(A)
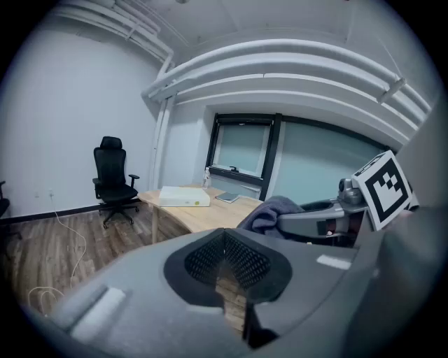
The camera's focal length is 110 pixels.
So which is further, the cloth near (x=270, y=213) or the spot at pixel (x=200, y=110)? spot at pixel (x=200, y=110)
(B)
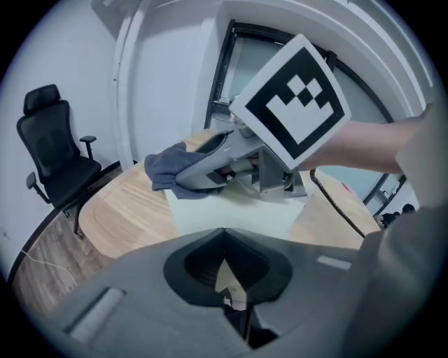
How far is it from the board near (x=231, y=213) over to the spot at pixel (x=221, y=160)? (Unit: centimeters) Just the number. 7
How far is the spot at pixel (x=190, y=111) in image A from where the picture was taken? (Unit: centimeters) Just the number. 147
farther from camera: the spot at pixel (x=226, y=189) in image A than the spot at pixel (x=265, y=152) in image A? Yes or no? yes
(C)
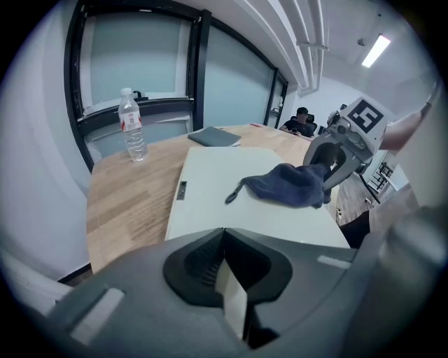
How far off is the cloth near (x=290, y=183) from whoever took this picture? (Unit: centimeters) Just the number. 17
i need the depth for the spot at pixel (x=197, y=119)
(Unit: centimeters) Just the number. 88
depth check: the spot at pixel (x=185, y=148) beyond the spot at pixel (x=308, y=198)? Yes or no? yes
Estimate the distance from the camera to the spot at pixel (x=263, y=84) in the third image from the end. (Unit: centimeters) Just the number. 92
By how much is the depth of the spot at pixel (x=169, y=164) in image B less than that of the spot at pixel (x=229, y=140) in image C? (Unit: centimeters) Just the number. 31
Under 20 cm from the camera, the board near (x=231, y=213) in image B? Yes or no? yes
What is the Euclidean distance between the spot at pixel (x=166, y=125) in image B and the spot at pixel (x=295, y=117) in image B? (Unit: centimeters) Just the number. 105
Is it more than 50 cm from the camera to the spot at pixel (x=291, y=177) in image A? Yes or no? yes
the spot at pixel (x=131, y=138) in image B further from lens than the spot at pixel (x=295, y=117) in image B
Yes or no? yes
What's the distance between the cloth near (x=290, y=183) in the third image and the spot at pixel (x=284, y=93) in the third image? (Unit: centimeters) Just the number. 313
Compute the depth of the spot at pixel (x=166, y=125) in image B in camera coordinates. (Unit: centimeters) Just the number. 84
